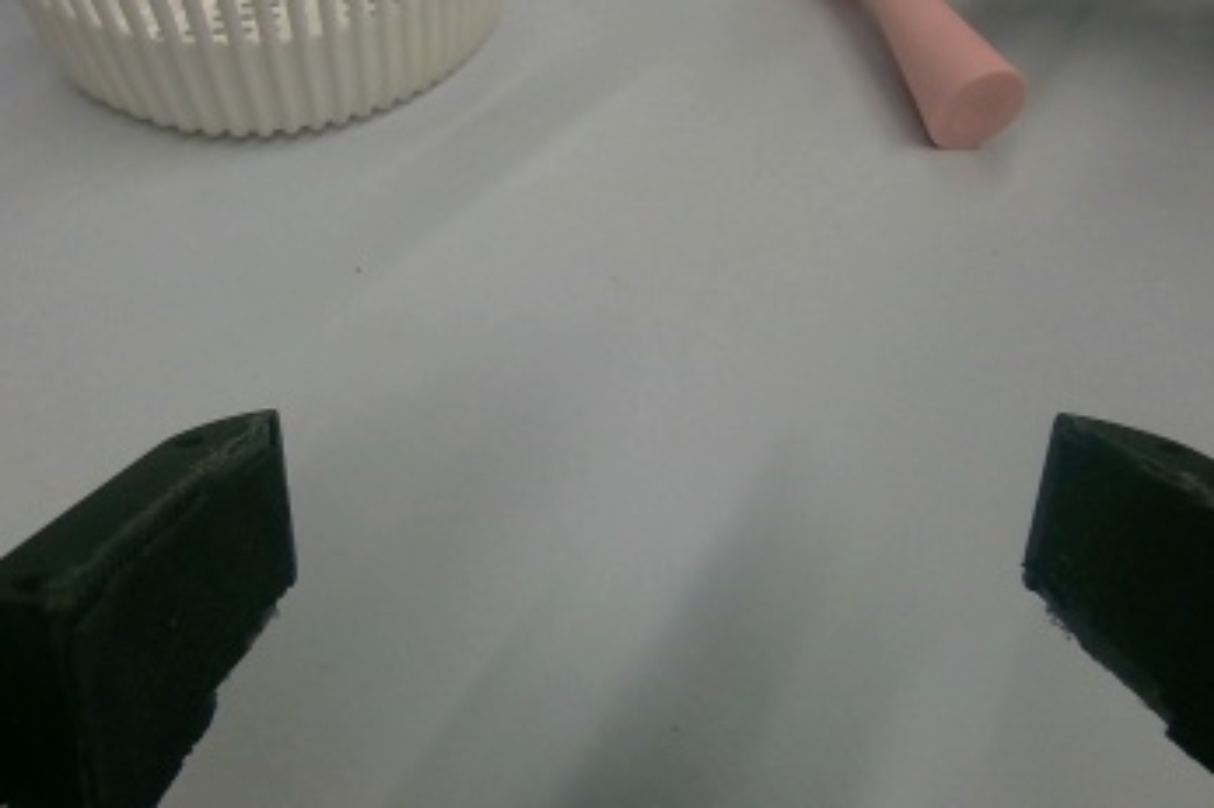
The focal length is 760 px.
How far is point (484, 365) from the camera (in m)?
0.182
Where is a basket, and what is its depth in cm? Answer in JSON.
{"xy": [222, 50], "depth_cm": 19.2}
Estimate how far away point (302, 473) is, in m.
0.160
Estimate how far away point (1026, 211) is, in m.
0.242
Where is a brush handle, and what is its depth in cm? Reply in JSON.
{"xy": [963, 82], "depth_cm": 23.8}
